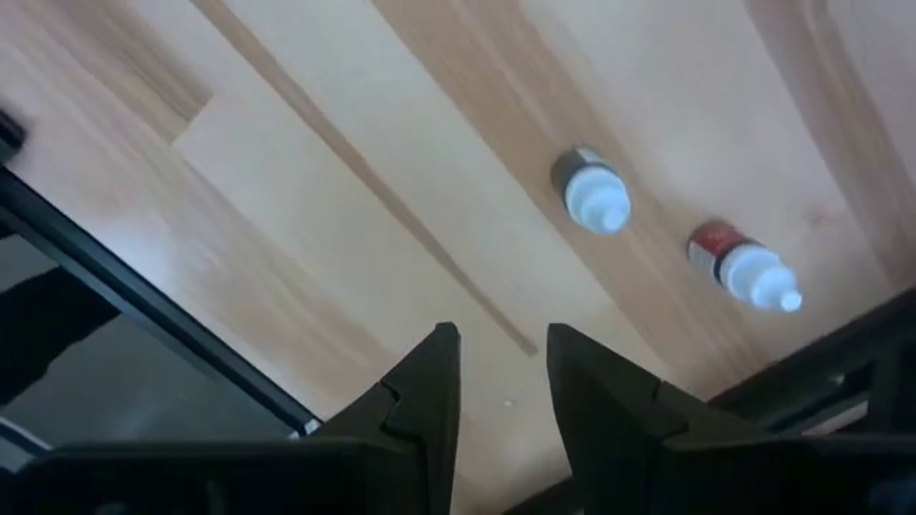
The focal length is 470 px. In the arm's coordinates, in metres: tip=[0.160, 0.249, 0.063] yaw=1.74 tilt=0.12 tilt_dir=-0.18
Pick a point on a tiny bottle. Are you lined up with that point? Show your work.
Tiny bottle: pixel (742, 263)
Going straight down, the gripper lands at: (497, 221)
Gap right in the picture ~ 0.078 m
Gap up in the picture ~ -0.002 m
Picture right, in the arm's axes = (cos(yaw), sin(yaw)) = (cos(1.74), sin(1.74)) = (-0.168, 0.986)
Picture up, in the arm's axes = (-sin(yaw), cos(yaw)) = (-0.986, -0.168)
Move = gap right * picture right + gap up * picture up = 0.078 * (-0.168, 0.986) + (-0.002) * (-0.986, -0.168) = (-0.011, 0.077) m
Goal = tip + move = (0.160, 0.249) + (-0.011, 0.077) = (0.149, 0.326) m
Length of the move = sqrt((-0.011)**2 + 0.077**2) = 0.078 m
Lined up (within 0.02 m)? 0.078 >= 0.02, so no
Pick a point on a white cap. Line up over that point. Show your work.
White cap: pixel (596, 195)
Going straight down, the gripper lands at: (497, 221)
Gap right in the picture ~ 0.028 m
Gap up in the picture ~ 0.021 m
Picture right, in the arm's axes = (cos(yaw), sin(yaw)) = (cos(1.74), sin(1.74)) = (-0.168, 0.986)
Picture up, in the arm's axes = (-sin(yaw), cos(yaw)) = (-0.986, -0.168)
Move = gap right * picture right + gap up * picture up = 0.028 * (-0.168, 0.986) + 0.021 * (-0.986, -0.168) = (-0.025, 0.024) m
Goal = tip + move = (0.160, 0.249) + (-0.025, 0.024) = (0.135, 0.273) m
Length of the move = sqrt((-0.025)**2 + 0.024**2) = 0.035 m
Lined up before moving (within 0.02 m)? 0.035 >= 0.02, so no
